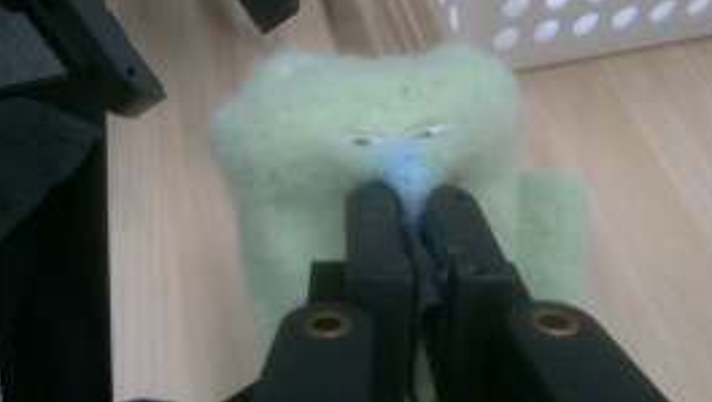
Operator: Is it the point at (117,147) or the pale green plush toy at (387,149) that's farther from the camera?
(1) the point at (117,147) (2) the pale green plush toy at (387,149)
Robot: (1)
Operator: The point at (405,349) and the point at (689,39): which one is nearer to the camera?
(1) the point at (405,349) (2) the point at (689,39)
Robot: (1)
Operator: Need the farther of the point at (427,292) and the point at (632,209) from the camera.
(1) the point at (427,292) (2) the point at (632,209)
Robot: (2)
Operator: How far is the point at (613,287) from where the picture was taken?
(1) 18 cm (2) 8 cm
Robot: (1)
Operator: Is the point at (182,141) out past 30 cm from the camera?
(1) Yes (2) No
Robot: (2)
